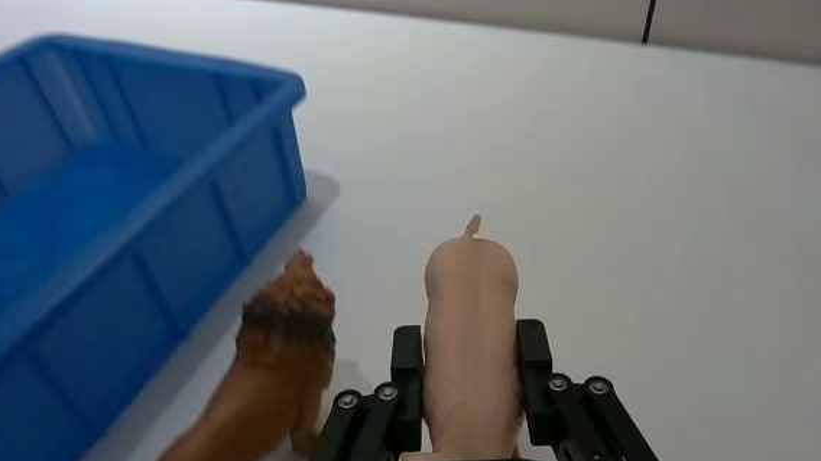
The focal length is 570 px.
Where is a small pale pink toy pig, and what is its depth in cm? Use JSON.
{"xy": [473, 409], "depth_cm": 15.6}
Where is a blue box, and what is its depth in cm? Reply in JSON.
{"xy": [148, 164], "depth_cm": 34.6}
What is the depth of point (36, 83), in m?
0.323
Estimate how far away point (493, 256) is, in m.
0.181
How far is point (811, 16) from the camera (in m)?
0.415
